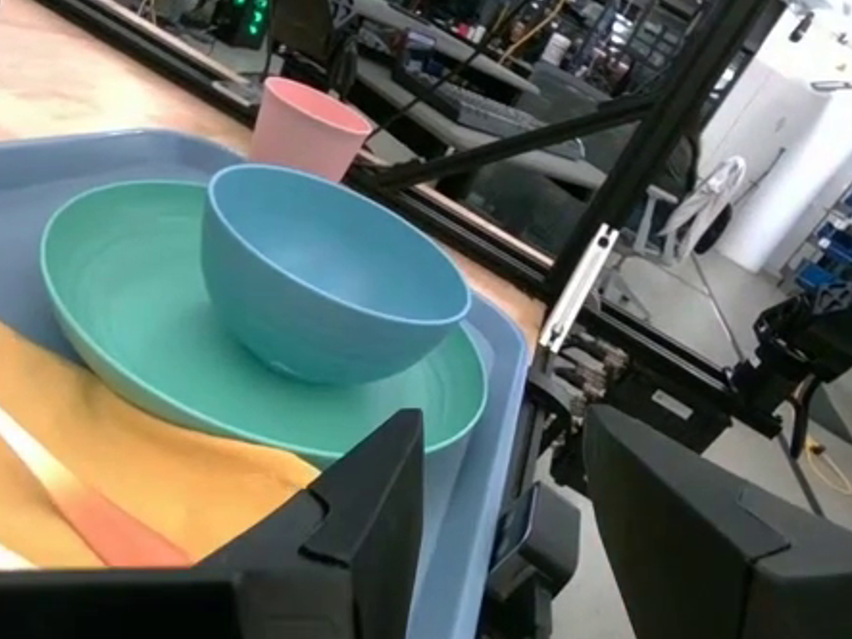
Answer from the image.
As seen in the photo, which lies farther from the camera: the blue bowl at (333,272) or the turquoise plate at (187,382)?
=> the blue bowl
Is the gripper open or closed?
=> The gripper is open.
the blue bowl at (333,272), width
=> 12.5 cm
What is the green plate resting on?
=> The green plate is on a blue-grey tray.
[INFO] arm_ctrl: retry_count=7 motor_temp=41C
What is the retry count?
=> The retry count is 7.
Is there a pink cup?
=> Yes, there is a pink cup in view.
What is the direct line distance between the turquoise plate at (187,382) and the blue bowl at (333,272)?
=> 12.3 cm
